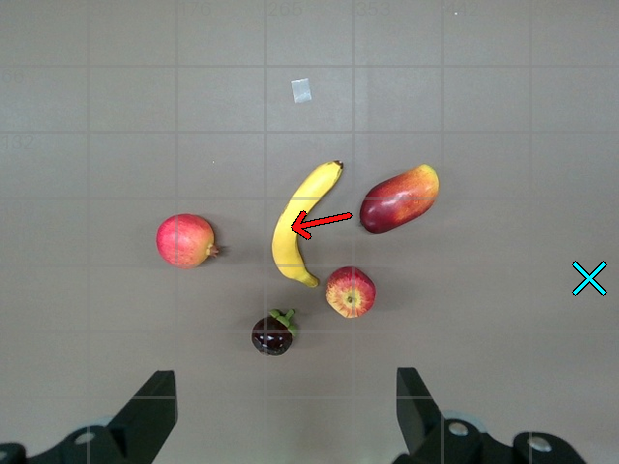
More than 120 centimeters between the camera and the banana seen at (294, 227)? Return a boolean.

False

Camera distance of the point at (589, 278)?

56.1 centimeters.

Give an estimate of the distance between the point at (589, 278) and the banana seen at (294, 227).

45.2 centimeters.

